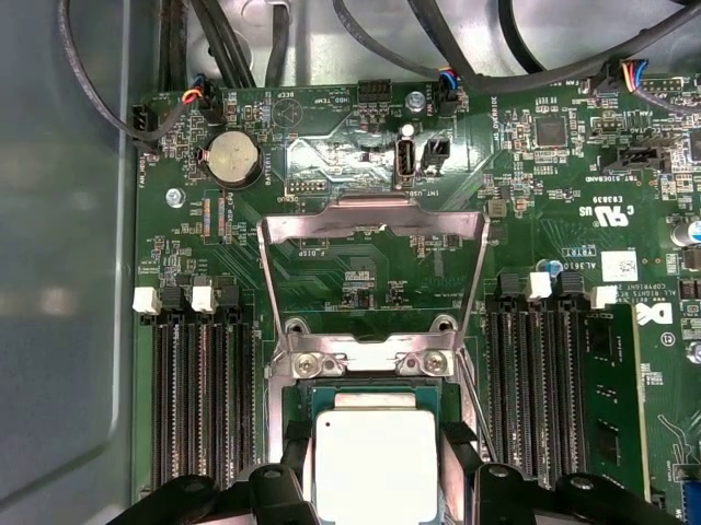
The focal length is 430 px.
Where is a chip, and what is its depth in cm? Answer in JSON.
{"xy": [551, 128], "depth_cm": 16.7}
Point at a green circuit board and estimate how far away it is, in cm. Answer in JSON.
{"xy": [539, 161], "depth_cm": 16.6}
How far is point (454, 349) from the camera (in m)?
0.159
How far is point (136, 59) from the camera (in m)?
0.174
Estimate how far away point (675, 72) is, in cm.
18.0
